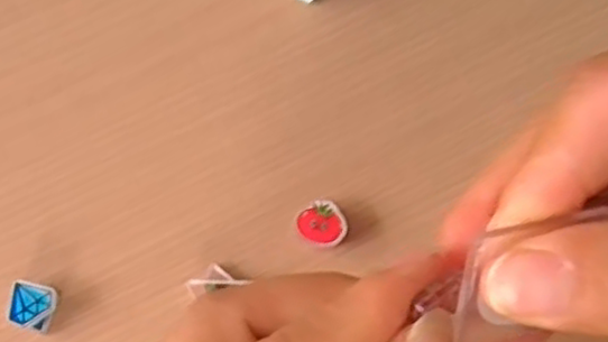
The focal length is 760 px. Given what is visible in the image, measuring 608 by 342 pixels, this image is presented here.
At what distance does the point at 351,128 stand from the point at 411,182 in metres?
0.026

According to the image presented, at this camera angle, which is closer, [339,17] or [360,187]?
[360,187]

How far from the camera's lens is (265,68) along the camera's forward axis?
9.81 inches

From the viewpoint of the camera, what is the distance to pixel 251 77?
248 millimetres

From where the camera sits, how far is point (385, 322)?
5.33 inches

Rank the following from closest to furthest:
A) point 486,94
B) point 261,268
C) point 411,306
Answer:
point 411,306, point 261,268, point 486,94

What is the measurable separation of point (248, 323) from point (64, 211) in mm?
104

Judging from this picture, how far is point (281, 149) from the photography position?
238 millimetres

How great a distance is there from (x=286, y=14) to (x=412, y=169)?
6.8 cm

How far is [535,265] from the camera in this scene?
0.140m

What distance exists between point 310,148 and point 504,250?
0.105 m

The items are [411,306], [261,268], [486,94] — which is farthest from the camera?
[486,94]

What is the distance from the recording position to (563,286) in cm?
13.9

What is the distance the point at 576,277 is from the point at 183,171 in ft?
0.426

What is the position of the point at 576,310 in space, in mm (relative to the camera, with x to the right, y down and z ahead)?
(49, 25, 140)

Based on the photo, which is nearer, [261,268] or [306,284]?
[306,284]

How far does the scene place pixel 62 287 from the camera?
0.711 feet

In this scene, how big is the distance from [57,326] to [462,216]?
12.2 centimetres

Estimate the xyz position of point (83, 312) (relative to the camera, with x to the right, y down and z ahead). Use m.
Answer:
(-0.064, 0.041, 0.215)

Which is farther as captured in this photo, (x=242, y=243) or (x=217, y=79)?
(x=217, y=79)

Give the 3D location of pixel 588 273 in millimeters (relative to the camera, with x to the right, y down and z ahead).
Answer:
(50, 18, 137)

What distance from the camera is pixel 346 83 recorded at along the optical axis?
249 millimetres

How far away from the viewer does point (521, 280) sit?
0.462ft
